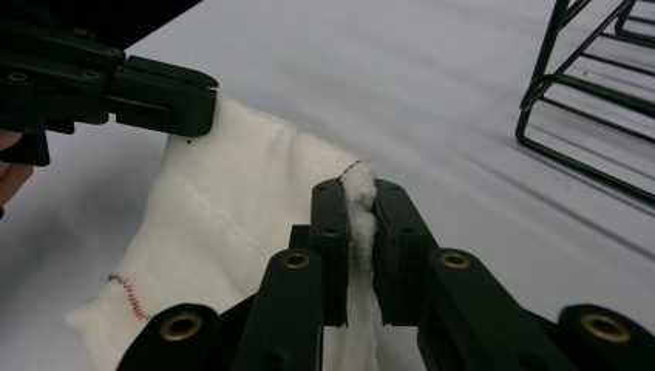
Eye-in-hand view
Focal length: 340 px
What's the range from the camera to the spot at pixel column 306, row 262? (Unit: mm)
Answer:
68 millimeters
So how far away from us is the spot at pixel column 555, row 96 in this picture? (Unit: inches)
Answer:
7.5 inches
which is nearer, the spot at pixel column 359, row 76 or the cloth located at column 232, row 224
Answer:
the cloth located at column 232, row 224
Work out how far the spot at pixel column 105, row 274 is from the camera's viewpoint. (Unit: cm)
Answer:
19.2 centimeters
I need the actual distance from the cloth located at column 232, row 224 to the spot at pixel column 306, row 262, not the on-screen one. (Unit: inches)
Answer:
3.1 inches
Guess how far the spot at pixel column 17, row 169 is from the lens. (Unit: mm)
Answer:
169 millimeters
